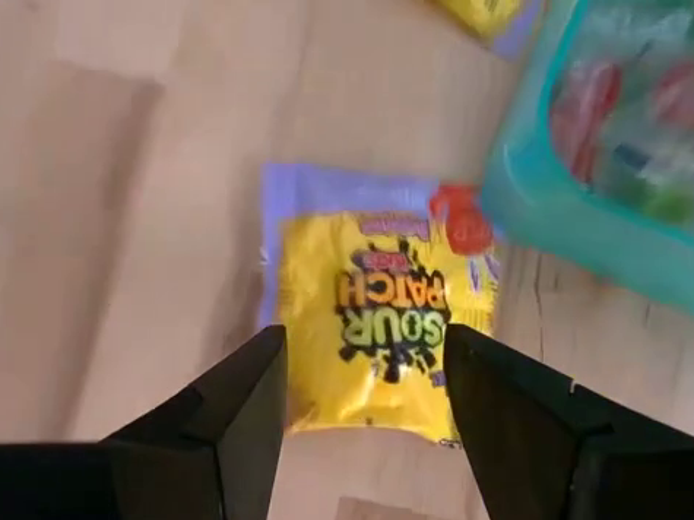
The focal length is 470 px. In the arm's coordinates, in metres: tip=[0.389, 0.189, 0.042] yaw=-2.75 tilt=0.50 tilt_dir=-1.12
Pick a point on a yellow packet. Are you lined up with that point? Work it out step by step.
Yellow packet: pixel (384, 339)
Where the gripper would land: (367, 340)
Error right in the picture ≈ 0.005 m
Error up in the picture ≈ 0.001 m
Picture right, in the arm's axes = (cos(yaw), sin(yaw)) = (cos(-2.75), sin(-2.75)) = (-0.924, -0.382)
Picture up, in the arm's axes = (-sin(yaw), cos(yaw)) = (0.382, -0.924)
Move = error right × picture right + error up × picture up = 0.005 × (-0.924, -0.382) + 0.001 × (0.382, -0.924) = (-0.004, -0.003) m
New position = tip + move = (0.389, 0.189) + (-0.004, -0.003) = (0.385, 0.186) m
Distance to move = √((-0.004)² + (-0.003)²) = 0.005 m
Lined up (within 0.02 m)? 0.005 < 0.02, so yes
